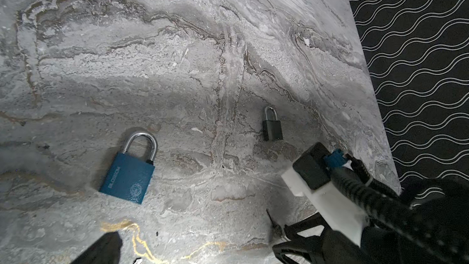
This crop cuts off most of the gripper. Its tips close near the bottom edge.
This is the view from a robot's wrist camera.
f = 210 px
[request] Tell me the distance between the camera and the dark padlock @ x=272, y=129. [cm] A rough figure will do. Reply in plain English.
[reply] Judging by eye, the dark padlock @ x=272, y=129 is 32 cm from the camera.
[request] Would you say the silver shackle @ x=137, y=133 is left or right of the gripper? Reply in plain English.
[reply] The silver shackle @ x=137, y=133 is positioned to the gripper's left.
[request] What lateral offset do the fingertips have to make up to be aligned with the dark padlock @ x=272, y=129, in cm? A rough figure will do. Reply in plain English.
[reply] In the left-right direction, the dark padlock @ x=272, y=129 is displaced from the claw by 8 cm right.
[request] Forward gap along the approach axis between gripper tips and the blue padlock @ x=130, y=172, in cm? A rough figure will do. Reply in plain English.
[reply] The approach-axis offset between the TCP and the blue padlock @ x=130, y=172 is 9 cm.
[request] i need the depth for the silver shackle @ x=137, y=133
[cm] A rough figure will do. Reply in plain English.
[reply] The estimated depth of the silver shackle @ x=137, y=133 from the camera is 21 cm.
